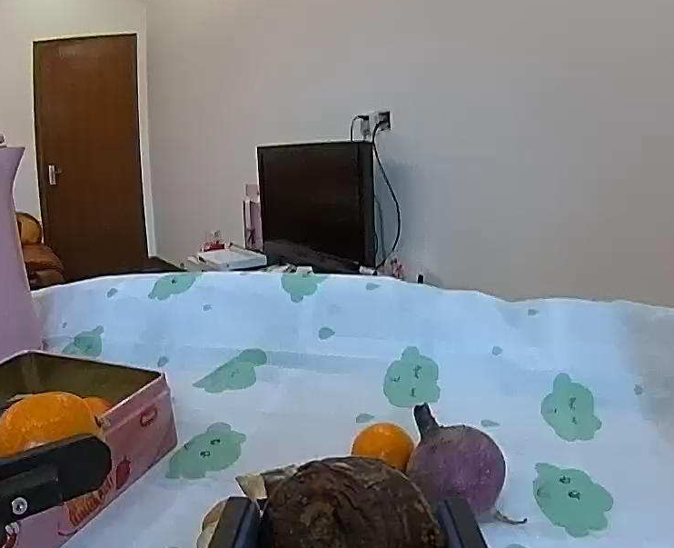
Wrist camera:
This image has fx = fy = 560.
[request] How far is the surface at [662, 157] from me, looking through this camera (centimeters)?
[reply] About 113.5 centimeters
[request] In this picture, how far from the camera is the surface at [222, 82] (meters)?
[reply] About 3.018 meters
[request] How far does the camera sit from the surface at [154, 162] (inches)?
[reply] About 163.9 inches
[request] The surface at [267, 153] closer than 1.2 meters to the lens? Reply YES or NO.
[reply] NO
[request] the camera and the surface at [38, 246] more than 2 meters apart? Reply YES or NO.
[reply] YES
